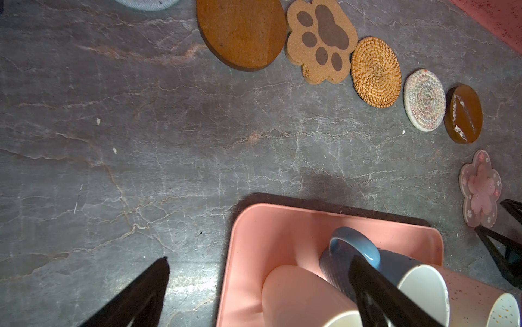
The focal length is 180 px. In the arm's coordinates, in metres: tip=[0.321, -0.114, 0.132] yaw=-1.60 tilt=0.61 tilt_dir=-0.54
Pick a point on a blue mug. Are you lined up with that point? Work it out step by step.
Blue mug: pixel (390, 262)
Going straight down, the gripper lands at: (221, 216)
Offset right in the image ≈ 0.142 m
Offset up in the image ≈ -0.034 m
Image right, in the arm's axes = (cos(yaw), sin(yaw)) = (cos(-1.60), sin(-1.60)) = (-0.029, -1.000)
Image up, in the arm's axes = (-sin(yaw), cos(yaw)) = (1.000, -0.029)
Move = offset right * image right + offset up * image up = 0.142 * (-0.029, -1.000) + (-0.034) * (1.000, -0.029) = (-0.038, -0.141) m
New position = tip + move = (0.321, -0.114) + (-0.038, -0.141) = (0.283, -0.255) m
Length of the move = sqrt((-0.038)^2 + (-0.141)^2) = 0.146 m
Lined up (within 0.02 m)? 0.146 >= 0.02, so no
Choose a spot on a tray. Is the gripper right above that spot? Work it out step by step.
Tray: pixel (278, 235)
Going straight down, the gripper lands at: (221, 216)
Offset right in the image ≈ 0.069 m
Offset up in the image ≈ -0.027 m
Image right, in the arm's axes = (cos(yaw), sin(yaw)) = (cos(-1.60), sin(-1.60)) = (-0.029, -1.000)
Image up, in the arm's axes = (-sin(yaw), cos(yaw)) = (1.000, -0.029)
Move = offset right * image right + offset up * image up = 0.069 * (-0.029, -1.000) + (-0.027) * (1.000, -0.029) = (-0.029, -0.068) m
New position = tip + move = (0.321, -0.114) + (-0.029, -0.068) = (0.292, -0.182) m
Length of the move = sqrt((-0.029)^2 + (-0.068)^2) = 0.074 m
Lined up (within 0.02 m)? 0.074 >= 0.02, so no
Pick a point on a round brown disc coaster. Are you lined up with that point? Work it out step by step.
Round brown disc coaster: pixel (242, 26)
Going straight down, the gripper lands at: (221, 216)
Offset right in the image ≈ 0.020 m
Offset up in the image ≈ 0.206 m
Image right, in the arm's axes = (cos(yaw), sin(yaw)) = (cos(-1.60), sin(-1.60)) = (-0.029, -1.000)
Image up, in the arm's axes = (-sin(yaw), cos(yaw)) = (1.000, -0.029)
Move = offset right * image right + offset up * image up = 0.020 * (-0.029, -1.000) + 0.206 * (1.000, -0.029) = (0.205, -0.026) m
New position = tip + move = (0.321, -0.114) + (0.205, -0.026) = (0.526, -0.140) m
Length of the move = sqrt(0.205^2 + (-0.026)^2) = 0.207 m
Lined up (within 0.02 m)? 0.207 >= 0.02, so no
